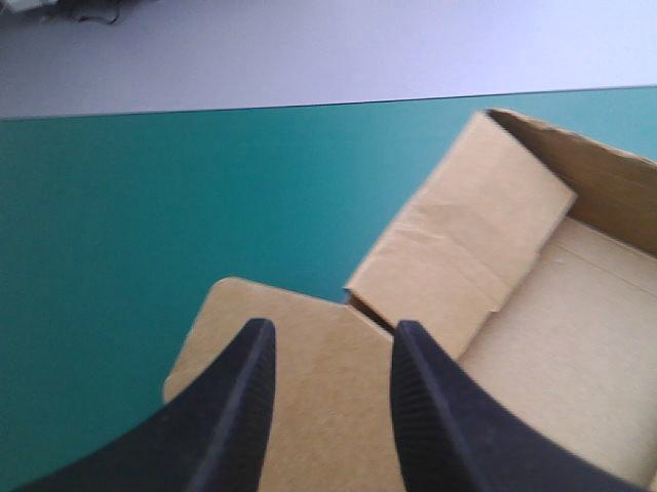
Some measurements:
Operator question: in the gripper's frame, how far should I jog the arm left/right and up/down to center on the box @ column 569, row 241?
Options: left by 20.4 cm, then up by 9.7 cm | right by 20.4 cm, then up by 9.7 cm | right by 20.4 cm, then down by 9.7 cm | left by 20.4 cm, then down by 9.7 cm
right by 20.4 cm, then down by 9.7 cm
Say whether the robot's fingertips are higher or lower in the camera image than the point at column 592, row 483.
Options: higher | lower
higher
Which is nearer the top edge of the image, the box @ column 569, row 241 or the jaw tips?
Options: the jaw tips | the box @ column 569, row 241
the box @ column 569, row 241
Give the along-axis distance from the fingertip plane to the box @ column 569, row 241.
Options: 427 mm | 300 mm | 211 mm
300 mm
